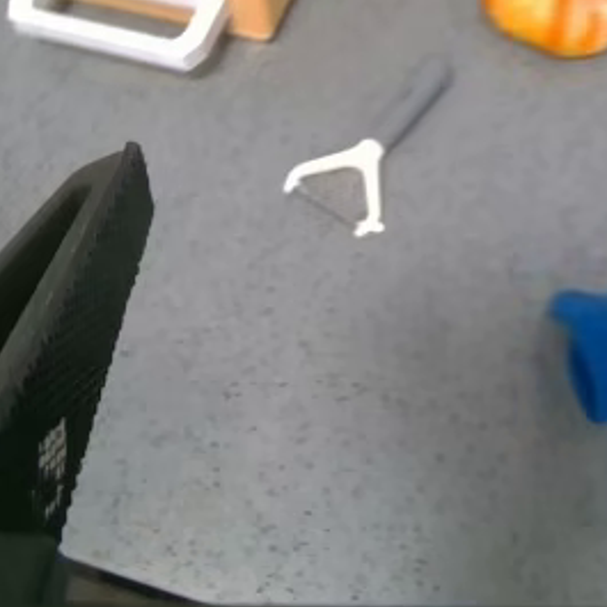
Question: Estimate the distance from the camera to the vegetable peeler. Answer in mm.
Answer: Looks like 508 millimeters.

